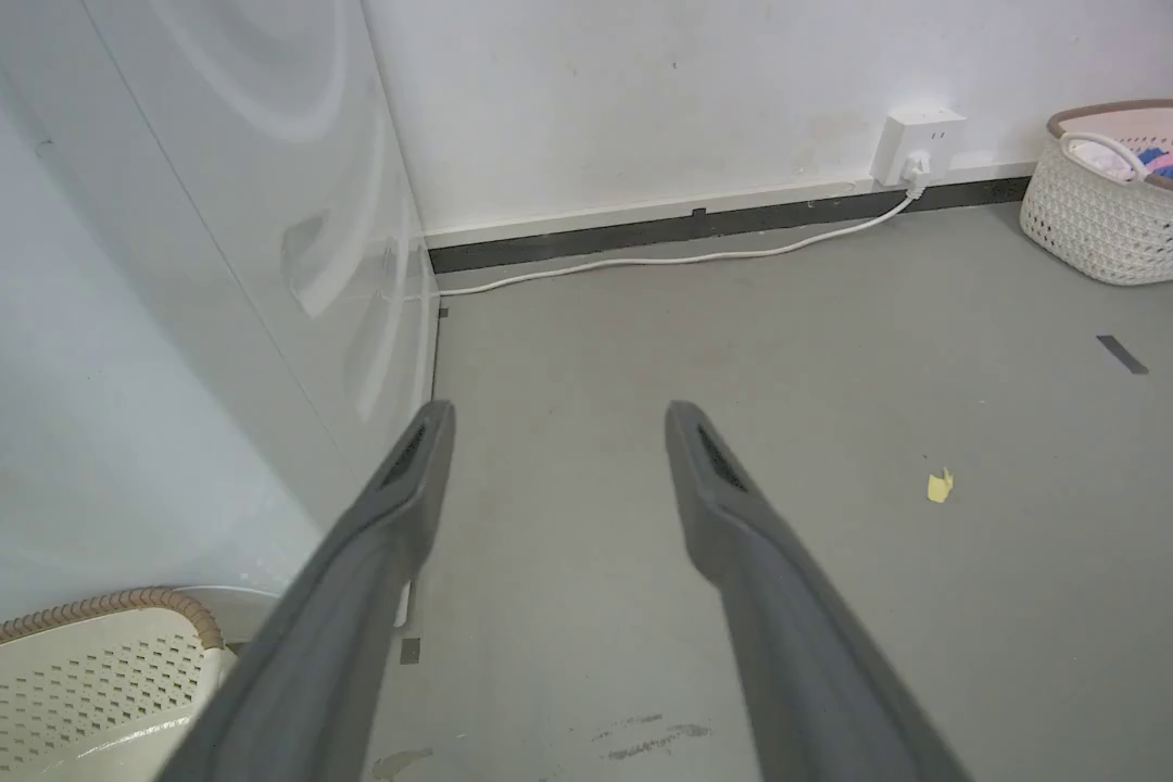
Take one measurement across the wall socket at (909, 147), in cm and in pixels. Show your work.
Real size ~ 11.7 cm
Endpoints: (876, 149), (961, 145)
Apparent size = sqrt((961 - 876)**2 + (149 - 145)**2) = 85 px
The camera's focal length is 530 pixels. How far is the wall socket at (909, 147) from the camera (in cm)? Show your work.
Distance = focal length * real size / apparent size = 530 * 11.7 / 85 = 73.0 cm
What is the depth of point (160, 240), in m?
0.197
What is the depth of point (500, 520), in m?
0.522
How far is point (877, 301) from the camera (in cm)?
68.4
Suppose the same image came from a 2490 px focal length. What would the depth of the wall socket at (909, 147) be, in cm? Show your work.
Distance = focal length * real size / apparent size = 2490 * 11.7 / 85 = 342.7 cm
